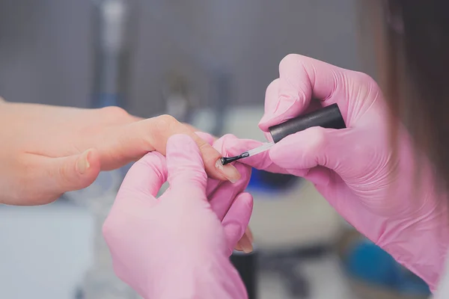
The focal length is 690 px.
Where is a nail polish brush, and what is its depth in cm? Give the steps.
Pixel: (296, 126)
Edge pixels: (220, 159), (340, 111)
Size in pixels = √((340 - 220)² + (159 - 111)²) = 129 px
Real size ≈ 6.4 cm
Distance = focal length × real size / size in pixels = 690 × 6.4 / 129 = 34.2 cm
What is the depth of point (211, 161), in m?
0.338
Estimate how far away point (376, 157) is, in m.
0.342
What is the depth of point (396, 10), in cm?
30.7
